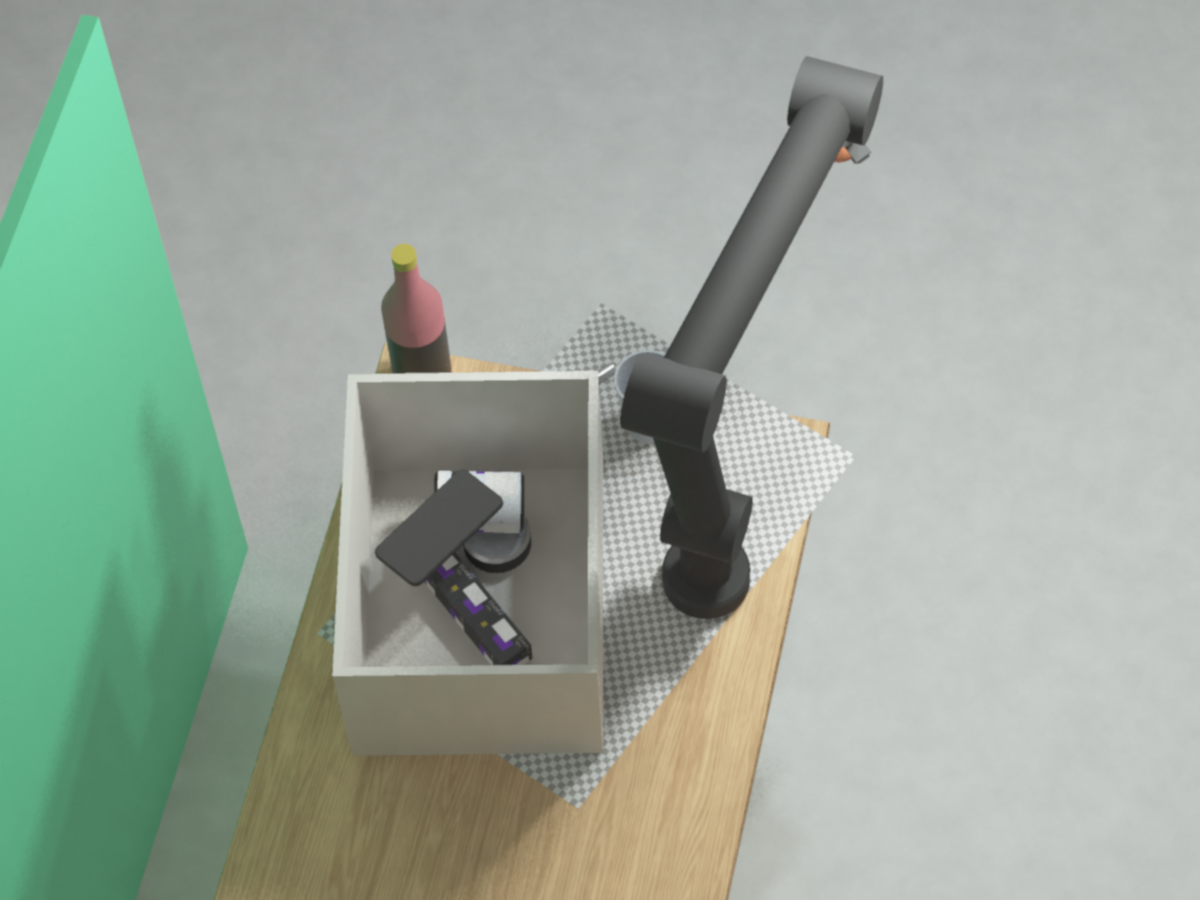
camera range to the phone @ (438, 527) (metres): 3.56
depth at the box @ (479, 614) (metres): 3.60
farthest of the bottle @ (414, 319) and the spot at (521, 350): spot at (521, 350)
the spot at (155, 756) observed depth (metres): 4.18
